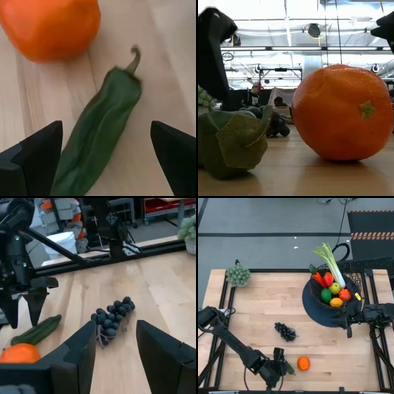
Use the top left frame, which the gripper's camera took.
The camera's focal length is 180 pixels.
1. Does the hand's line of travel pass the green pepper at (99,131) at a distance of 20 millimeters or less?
Yep
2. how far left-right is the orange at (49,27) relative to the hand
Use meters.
Left: 0.037 meters
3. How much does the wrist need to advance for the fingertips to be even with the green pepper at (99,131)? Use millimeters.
12 millimeters
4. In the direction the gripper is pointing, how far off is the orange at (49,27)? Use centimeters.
2.7 centimeters
